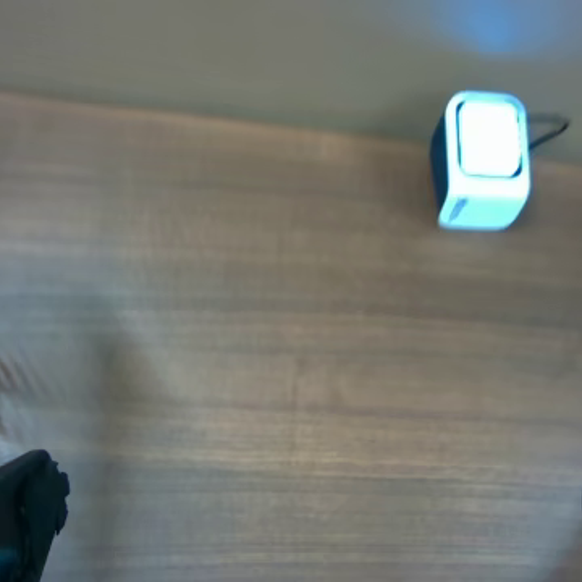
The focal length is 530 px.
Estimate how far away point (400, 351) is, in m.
0.50
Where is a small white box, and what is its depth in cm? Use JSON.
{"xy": [479, 143], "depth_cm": 53.8}
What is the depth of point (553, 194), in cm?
62.5
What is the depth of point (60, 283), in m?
0.48
